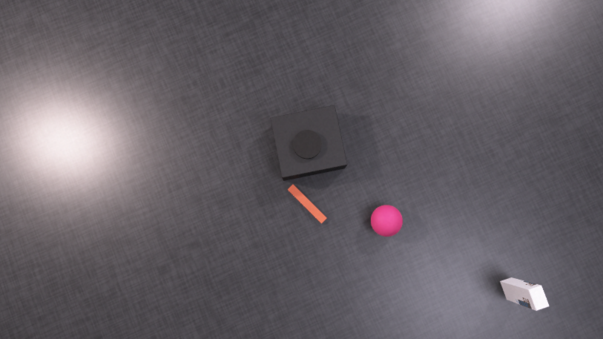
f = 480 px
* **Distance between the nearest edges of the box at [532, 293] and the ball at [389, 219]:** 146 mm
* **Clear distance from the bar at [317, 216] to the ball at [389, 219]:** 56 mm
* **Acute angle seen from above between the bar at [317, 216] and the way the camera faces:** 41°
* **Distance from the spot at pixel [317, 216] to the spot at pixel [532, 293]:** 263 mm
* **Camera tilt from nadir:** 6°
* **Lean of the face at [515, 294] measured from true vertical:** 0°
